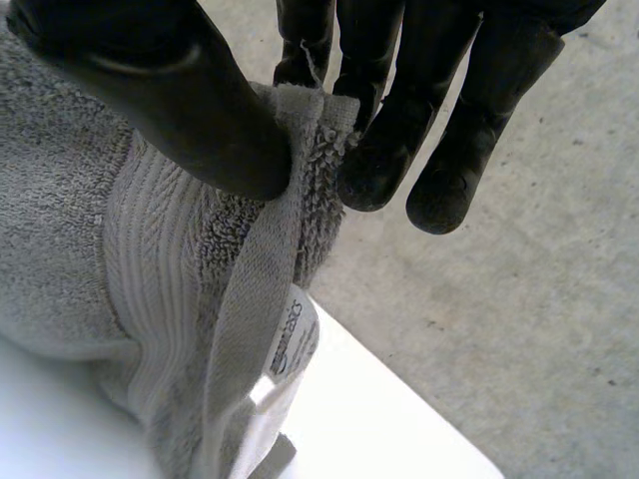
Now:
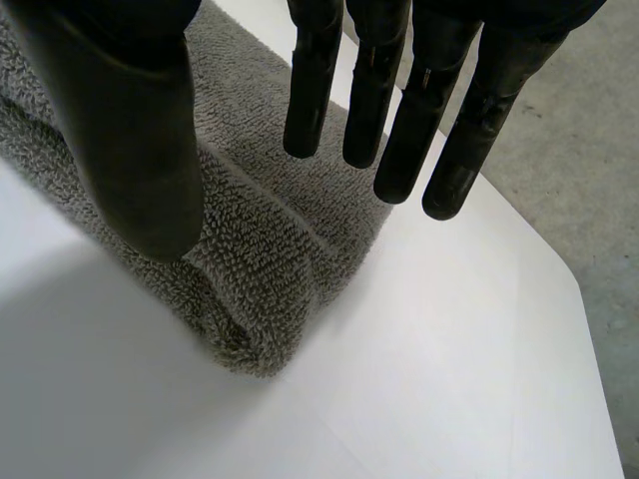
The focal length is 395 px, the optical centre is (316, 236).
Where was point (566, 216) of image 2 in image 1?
[487, 420]
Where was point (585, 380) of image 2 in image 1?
out of view
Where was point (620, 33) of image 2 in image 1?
[484, 265]
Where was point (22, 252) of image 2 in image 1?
out of view
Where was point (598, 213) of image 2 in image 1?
[514, 416]
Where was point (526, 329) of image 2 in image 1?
out of view
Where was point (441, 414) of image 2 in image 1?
out of view
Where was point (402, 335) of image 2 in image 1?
out of view
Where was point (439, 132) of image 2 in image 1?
[360, 344]
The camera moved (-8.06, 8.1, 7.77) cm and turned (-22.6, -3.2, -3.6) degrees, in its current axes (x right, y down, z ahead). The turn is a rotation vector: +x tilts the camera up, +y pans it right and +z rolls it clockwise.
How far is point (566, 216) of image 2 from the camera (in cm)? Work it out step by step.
Match in image 1: (487, 420)
Lens distortion: small
Without the rotation = (487, 420) rotated by (22.6, 3.2, 3.6) degrees = (489, 265)
Shift in x = 489 − 566 = -77 px
Pixels from centre = 489 − 316 = 173 px
Depth = (focal length × move right − pixels from centre × move ahead) ÷ shift = (395 × (-8.06) − 173 × 7.77) ÷ (-77) = (-3183.7 − 1344.21) ÷ (-77) = -4527.91 ÷ (-77) = 58.8 cm
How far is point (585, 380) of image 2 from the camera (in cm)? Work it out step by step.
Match in image 1: out of view, so can't triangulate
Depth ≈ 36.9 cm
